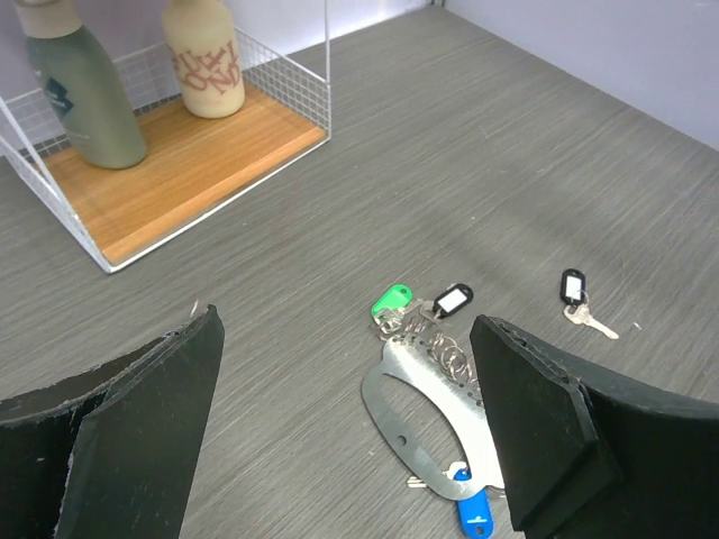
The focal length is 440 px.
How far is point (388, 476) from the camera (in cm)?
32.5
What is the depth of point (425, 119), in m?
0.595
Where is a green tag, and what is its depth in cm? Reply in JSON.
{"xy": [390, 301], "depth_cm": 41.5}
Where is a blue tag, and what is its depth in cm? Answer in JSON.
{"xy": [475, 513], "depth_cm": 30.6}
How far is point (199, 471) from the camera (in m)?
0.320
